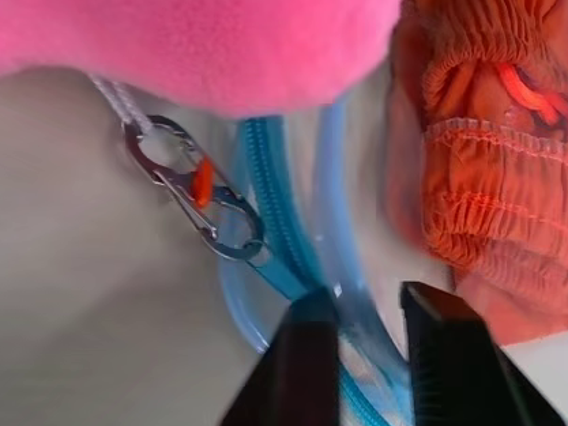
In three-dimensional space, how far apart are the spot at (504, 315) and the spot at (76, 272)? Answer in centimeters. Answer in JSON. Answer: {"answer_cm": 11.5}
So how far away from us is the spot at (134, 217) in this picture? Answer in centimeters. Answer in JSON. Answer: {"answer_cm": 10.8}
Where along the depth axis is the spot at (467, 225), counting from the camera? Answer in centimeters. Answer in JSON. Answer: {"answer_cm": 13.8}
Based on this photo, what's the distance between the spot at (134, 217) and the spot at (467, 225)? Answer in centimeters. Answer in JSON. Answer: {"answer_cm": 8.3}
